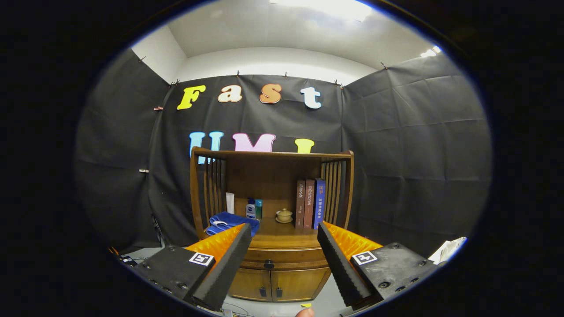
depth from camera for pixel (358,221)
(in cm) 94.4
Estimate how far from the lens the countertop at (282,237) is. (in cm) 52.4
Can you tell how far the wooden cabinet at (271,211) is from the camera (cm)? 76.5
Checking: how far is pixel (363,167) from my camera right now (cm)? 100.7
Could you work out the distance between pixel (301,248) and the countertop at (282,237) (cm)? 11.3
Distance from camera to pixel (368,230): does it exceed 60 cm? Yep
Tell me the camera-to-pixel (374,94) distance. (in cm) 95.6
